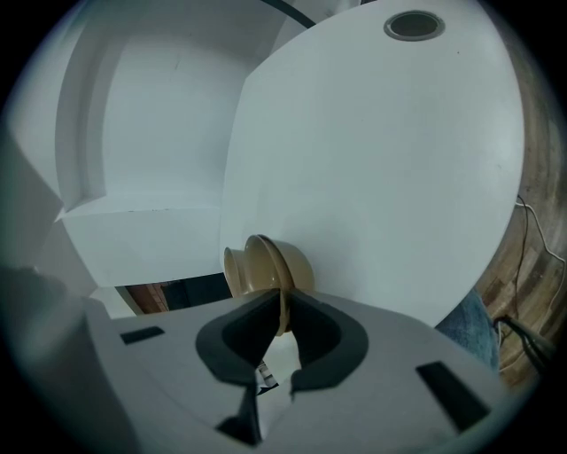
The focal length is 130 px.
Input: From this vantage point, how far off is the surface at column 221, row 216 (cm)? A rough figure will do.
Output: 51 cm or so.
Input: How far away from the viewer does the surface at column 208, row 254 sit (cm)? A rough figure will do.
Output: The surface at column 208, row 254 sits about 58 cm away.
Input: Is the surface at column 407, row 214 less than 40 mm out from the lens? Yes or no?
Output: no
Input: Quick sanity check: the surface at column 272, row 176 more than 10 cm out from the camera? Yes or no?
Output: yes
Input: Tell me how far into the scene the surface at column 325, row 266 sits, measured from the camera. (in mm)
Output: Approximately 137 mm.
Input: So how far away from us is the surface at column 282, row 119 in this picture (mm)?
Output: That's 180 mm.
